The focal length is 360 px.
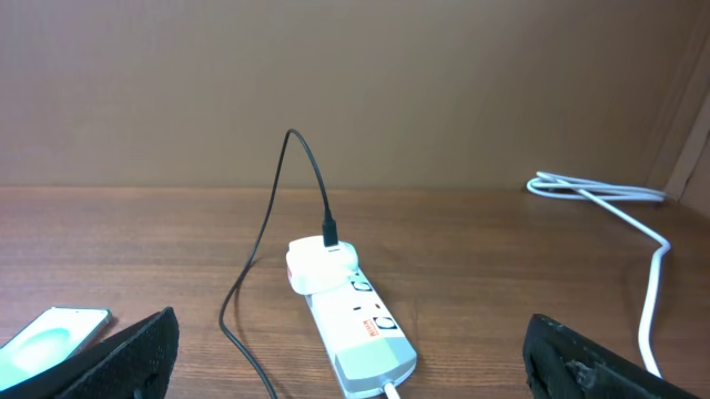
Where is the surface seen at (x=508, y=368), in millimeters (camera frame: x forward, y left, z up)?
(302, -133, -144)

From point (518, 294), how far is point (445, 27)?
0.390 meters

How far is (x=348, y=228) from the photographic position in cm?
51.6

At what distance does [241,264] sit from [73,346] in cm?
17.3

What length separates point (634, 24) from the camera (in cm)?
52.9

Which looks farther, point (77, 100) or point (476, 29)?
point (77, 100)

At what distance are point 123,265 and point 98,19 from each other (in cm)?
37.7

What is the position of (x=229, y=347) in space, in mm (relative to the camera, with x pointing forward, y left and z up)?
(321, 110, -134)

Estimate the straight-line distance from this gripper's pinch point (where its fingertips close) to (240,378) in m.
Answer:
0.245

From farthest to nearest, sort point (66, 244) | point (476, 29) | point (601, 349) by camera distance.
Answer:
point (476, 29)
point (66, 244)
point (601, 349)

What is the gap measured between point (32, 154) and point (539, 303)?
823mm

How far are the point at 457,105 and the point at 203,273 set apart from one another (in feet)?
1.479

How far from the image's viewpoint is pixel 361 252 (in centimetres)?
46.3

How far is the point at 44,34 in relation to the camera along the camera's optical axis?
0.542 meters

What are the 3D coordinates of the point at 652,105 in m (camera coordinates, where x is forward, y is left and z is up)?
(0.579, -0.490, 0.150)

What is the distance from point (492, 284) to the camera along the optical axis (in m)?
0.403

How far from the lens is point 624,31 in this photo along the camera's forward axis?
534 millimetres

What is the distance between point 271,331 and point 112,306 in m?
0.175

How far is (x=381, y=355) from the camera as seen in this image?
0.283 meters

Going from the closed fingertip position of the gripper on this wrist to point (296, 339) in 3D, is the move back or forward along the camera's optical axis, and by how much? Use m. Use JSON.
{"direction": "forward", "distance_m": 0.235}

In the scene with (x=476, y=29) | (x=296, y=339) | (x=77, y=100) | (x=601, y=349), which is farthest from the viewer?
(x=77, y=100)

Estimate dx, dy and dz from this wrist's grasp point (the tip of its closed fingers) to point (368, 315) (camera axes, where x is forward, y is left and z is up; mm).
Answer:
(229, -16, -71)

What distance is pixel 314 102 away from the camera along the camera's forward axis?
58.4 centimetres

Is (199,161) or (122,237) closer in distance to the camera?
(122,237)

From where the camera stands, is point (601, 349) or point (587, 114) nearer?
point (601, 349)

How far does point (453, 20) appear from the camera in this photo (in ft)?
1.738

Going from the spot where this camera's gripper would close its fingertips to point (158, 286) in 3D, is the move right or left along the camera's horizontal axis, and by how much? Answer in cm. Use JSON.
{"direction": "left", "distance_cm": 21.4}
